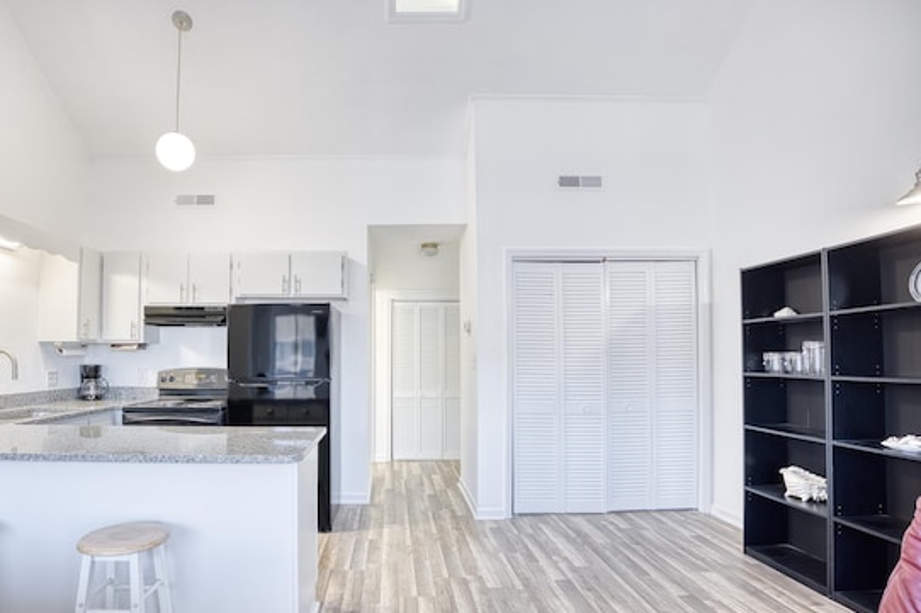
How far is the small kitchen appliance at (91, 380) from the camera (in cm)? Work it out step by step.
Opposite edges: (92, 363), (92, 400)
Real span ~ 34.1 cm
Apparent span = 400 - 363 = 37 px
Focal length ~ 490 px
Distance from the camera = focal length * real span / apparent span = 490 * 34.1 / 37 = 451.6 cm
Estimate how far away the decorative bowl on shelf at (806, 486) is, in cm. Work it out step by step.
Opposite edges: (779, 474), (827, 487)
Real span ~ 29.8 cm
Apparent span = sqrt((827 - 779)**2 + (487 - 474)**2) = 50 px
Distance from the camera = focal length * real span / apparent span = 490 * 29.8 / 50 = 292.0 cm
